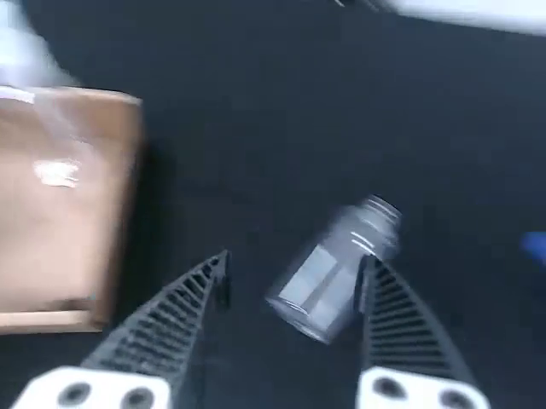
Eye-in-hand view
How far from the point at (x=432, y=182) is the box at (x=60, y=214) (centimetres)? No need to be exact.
30cm
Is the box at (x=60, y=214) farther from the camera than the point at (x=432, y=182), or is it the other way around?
the point at (x=432, y=182)
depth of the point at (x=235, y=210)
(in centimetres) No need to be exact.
30cm
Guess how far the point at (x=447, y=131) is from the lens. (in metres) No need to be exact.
0.36m
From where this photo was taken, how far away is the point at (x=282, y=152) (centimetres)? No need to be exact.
33cm
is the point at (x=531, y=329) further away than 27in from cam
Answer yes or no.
no
